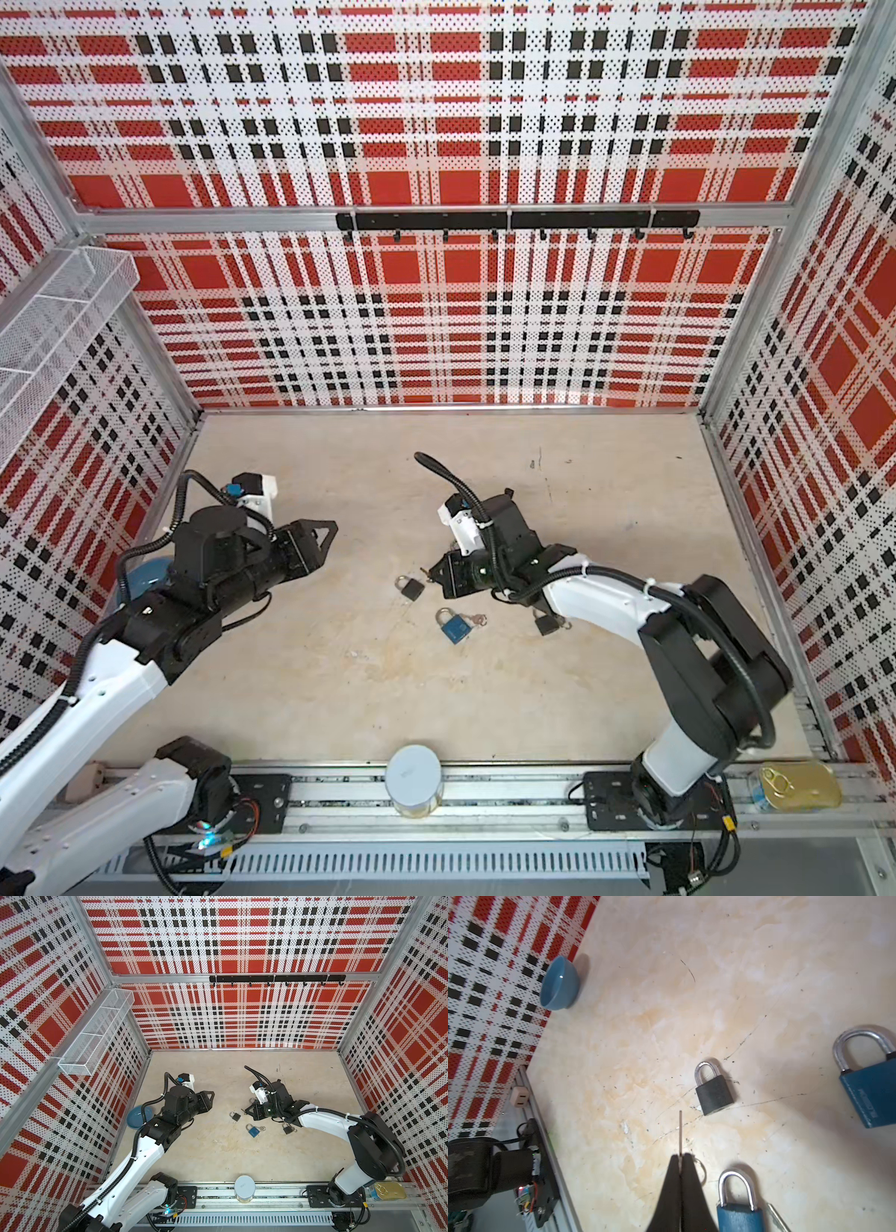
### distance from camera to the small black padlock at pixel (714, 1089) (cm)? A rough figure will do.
Roughly 19 cm.

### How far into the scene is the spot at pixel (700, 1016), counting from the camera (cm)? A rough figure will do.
Roughly 22 cm.

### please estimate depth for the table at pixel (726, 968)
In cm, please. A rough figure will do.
Roughly 21 cm.

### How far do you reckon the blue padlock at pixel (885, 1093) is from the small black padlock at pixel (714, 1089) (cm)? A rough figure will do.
Roughly 12 cm.

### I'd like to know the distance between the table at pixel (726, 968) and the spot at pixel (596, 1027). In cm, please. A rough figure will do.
Roughly 25 cm.

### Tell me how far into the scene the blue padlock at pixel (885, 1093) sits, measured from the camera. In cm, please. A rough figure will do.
Roughly 11 cm.

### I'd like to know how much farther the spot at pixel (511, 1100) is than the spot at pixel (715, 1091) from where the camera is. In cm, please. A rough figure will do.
Roughly 31 cm.

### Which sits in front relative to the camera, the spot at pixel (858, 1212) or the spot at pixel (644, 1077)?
The spot at pixel (858, 1212).

